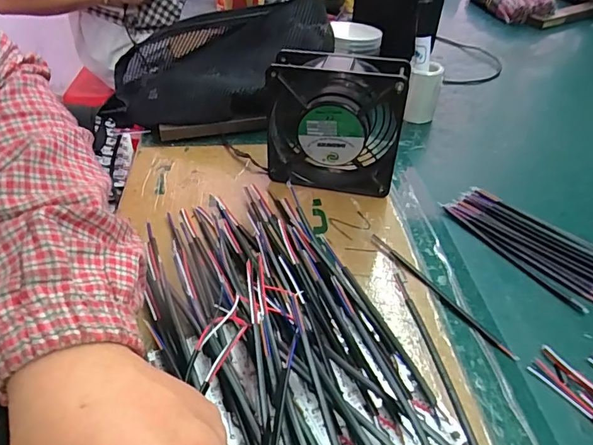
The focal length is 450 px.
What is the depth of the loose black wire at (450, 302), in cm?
34.7
